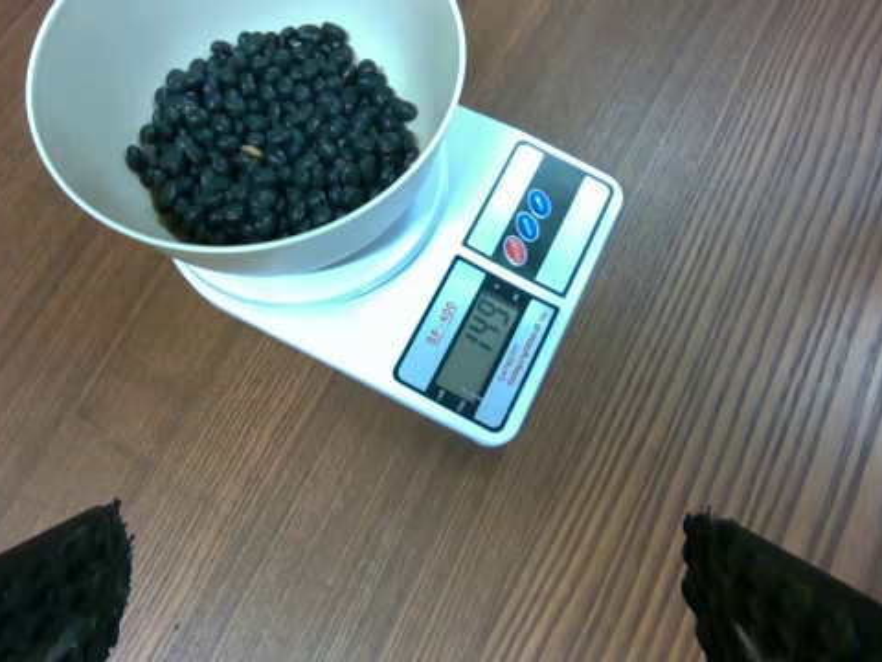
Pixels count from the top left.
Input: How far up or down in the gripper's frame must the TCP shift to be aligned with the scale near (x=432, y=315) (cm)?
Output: down by 4.3 centimetres
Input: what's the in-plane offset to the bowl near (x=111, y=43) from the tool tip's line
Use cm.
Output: left by 13.4 centimetres, up by 7.2 centimetres
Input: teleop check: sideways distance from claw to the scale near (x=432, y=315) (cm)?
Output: right by 0.6 centimetres
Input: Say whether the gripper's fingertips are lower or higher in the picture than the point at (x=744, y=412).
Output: lower
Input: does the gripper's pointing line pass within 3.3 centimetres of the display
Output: no
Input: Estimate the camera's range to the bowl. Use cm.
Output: ~25.7 centimetres
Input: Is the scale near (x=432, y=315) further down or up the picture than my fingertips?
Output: up
